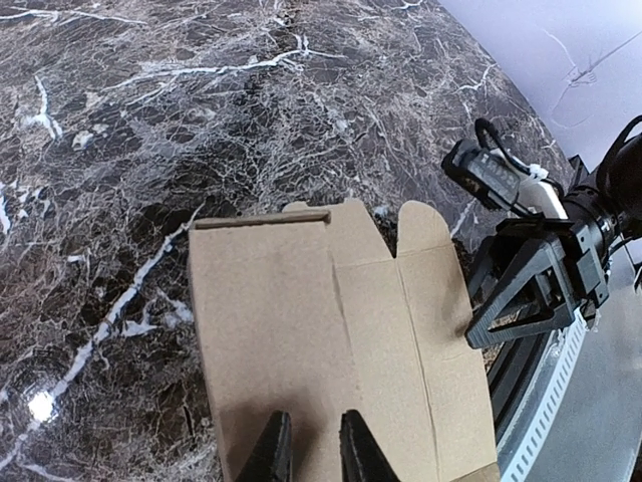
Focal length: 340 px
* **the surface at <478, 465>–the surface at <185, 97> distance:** 36.1cm
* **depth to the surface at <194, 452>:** 15.9cm
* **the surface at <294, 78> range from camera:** 27.6cm
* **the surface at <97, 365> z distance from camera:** 15.5cm
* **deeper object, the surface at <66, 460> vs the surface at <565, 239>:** the surface at <565, 239>
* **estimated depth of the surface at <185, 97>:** 22.8cm
